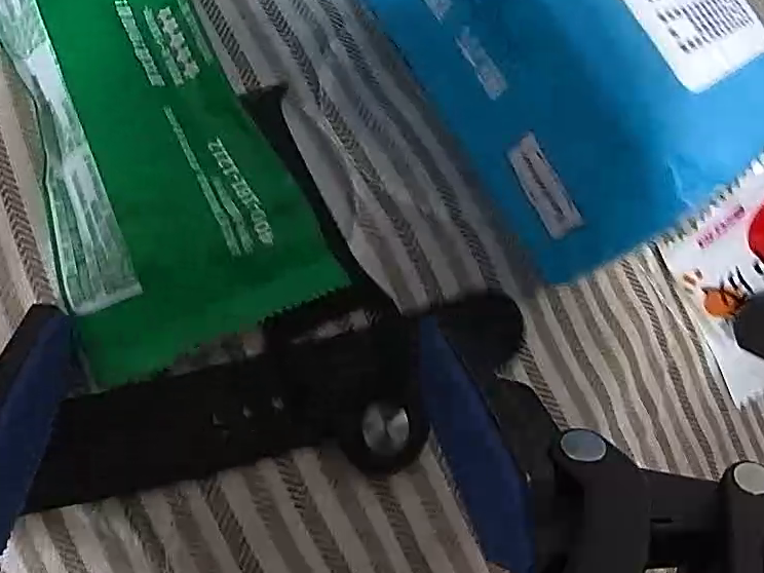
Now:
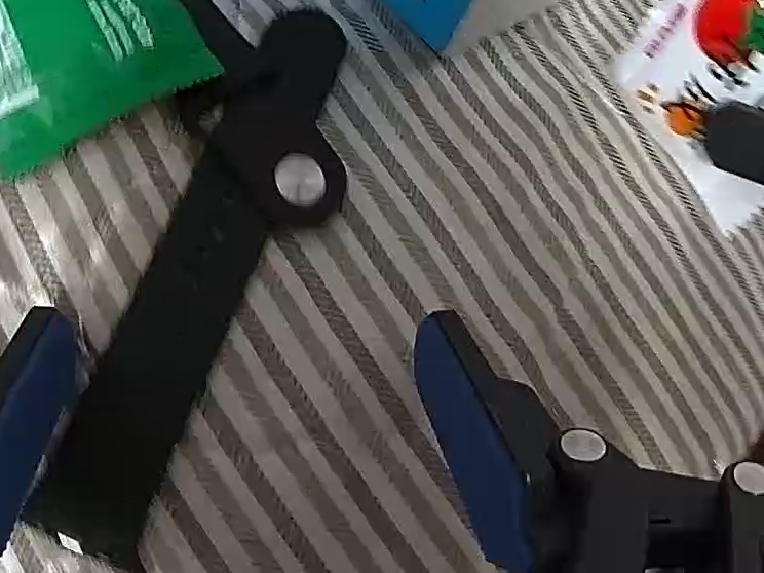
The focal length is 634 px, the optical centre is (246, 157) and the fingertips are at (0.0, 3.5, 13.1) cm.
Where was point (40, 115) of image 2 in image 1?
[139, 316]
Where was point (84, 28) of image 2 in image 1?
[195, 213]
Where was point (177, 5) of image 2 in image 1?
[301, 200]
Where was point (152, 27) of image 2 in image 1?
[271, 222]
